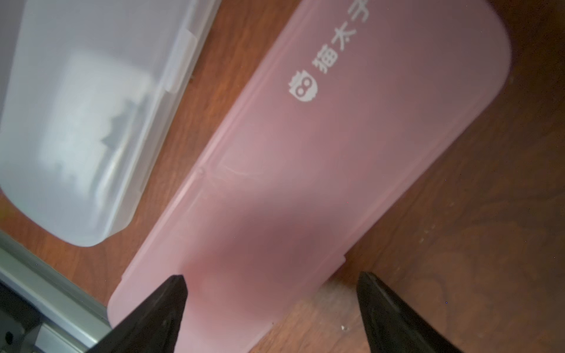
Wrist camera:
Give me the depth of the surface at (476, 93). Roughly 8.5 centimetres
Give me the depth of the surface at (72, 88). Roughly 9.6 centimetres
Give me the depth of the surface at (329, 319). Roughly 10.8 centimetres
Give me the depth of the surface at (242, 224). Roughly 10.4 centimetres
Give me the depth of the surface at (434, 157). Roughly 9.0 centimetres
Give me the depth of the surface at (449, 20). Roughly 8.1 centimetres
